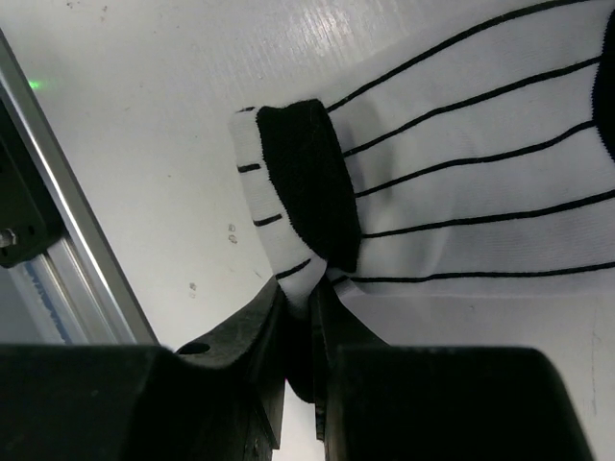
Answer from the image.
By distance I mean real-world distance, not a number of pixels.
How far is point (232, 326) from point (63, 133)? Answer in a sentence.
Answer:
They're about 7.0 inches apart.
How far is point (240, 284) from point (426, 188)? Answer in a sentence.
Answer:
They're about 3.7 inches apart.
How far is point (543, 87) from point (513, 47)? Answer in a sentence.
Answer:
They're about 0.6 inches apart.
How far does the camera sit from point (63, 133)? Tell me briefly.
Answer:
Somewhere near 7.9 inches.
Is point (426, 188) at a shallower depth than point (543, 87)?
Answer:
Nope
